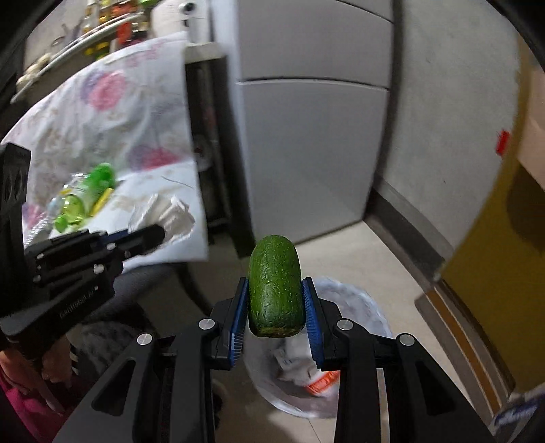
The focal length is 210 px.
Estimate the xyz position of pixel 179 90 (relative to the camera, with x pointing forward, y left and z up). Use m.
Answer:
(0.358, 0.215, 0.323)

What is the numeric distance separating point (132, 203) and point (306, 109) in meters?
0.464

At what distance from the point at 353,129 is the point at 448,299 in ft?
2.393

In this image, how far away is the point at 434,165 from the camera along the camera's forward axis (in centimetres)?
53.5

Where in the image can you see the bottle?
[85,194]

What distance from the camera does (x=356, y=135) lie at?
23.27 inches

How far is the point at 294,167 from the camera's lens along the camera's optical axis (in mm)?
593

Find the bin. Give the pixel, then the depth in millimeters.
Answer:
[371, 313], 361 millimeters

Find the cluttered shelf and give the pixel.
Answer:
(91, 30)

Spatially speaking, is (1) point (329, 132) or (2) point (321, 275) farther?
(2) point (321, 275)

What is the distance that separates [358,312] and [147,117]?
2.105 ft

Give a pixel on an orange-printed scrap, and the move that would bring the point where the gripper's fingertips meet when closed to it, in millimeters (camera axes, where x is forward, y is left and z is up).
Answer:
(324,380), offset (255, -114, -303)

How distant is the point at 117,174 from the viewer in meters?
0.423

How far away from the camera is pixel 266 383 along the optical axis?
0.283 meters

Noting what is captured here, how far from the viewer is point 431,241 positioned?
64.4 cm

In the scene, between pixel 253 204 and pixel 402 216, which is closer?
pixel 253 204

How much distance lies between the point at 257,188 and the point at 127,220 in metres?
0.390

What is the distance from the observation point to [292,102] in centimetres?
45.1

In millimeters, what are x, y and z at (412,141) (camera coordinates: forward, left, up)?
(591, -503, 331)

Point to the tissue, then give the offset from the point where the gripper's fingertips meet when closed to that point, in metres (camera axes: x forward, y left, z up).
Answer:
[173, 218], offset (0.045, 0.092, 0.050)

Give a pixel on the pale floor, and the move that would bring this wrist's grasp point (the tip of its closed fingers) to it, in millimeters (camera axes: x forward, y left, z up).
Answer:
(344,252), offset (677, -280, -42)

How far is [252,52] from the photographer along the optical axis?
1.100ft

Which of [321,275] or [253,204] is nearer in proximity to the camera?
[253,204]
